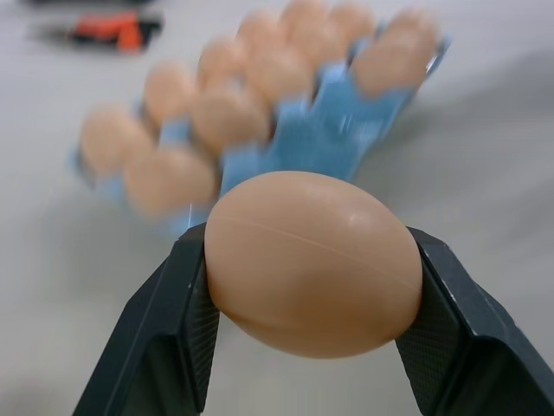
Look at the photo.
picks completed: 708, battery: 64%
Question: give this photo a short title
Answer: gripper holding a brown egg

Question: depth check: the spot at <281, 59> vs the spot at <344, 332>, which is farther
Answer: Probably the spot at <281, 59>.

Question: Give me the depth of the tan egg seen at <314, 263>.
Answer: Roughly 2.6in from the viewpoint.

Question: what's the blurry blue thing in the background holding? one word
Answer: eggs

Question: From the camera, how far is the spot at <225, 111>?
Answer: Close to 6.4in.

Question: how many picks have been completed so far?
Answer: 708 picks

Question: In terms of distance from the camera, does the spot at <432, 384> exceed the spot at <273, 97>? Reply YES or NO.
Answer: NO

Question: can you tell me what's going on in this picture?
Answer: a dark gripper is holding a brown egg above a pale surface, with a partly filled blue carton of eggs blurred behind it.

